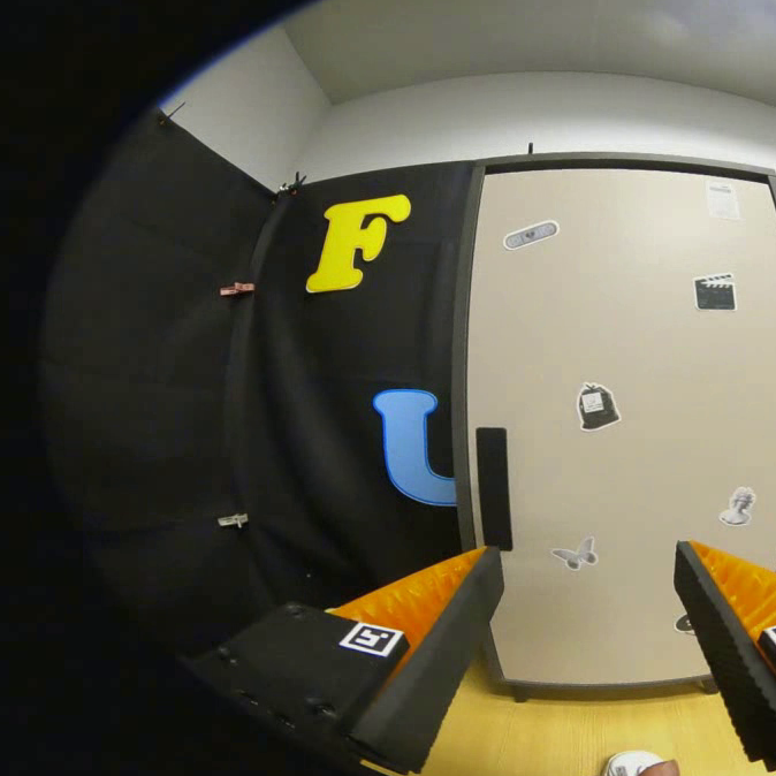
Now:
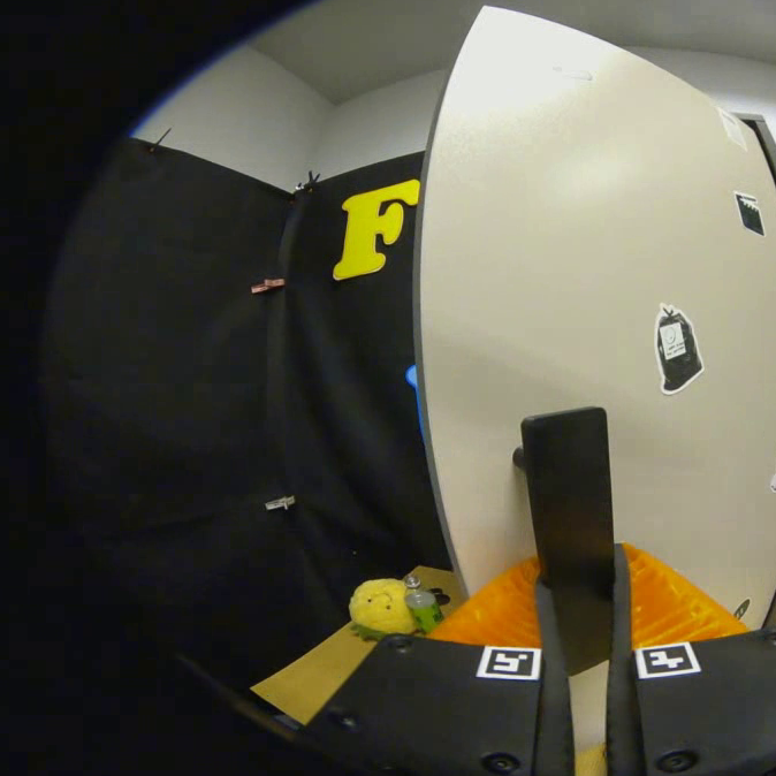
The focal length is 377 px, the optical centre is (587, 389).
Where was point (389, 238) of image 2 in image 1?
[369, 255]
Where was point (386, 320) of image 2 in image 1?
[357, 341]
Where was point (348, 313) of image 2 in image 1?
[315, 329]
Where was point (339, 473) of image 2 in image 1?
[296, 495]
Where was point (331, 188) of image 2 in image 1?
[315, 193]
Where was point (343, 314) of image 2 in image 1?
[311, 330]
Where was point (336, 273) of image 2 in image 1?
[310, 285]
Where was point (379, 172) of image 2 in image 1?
[367, 182]
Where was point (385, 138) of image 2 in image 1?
[378, 147]
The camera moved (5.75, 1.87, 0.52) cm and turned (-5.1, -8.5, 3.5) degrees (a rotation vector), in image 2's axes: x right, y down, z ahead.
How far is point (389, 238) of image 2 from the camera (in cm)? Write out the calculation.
In image 1: (369, 255)
Lens distortion: too large to triangulate
Estimated depth ≈ 78.2 cm
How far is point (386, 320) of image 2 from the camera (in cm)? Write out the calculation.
In image 1: (357, 341)
Lens distortion: too large to triangulate
Estimated depth ≈ 78.5 cm
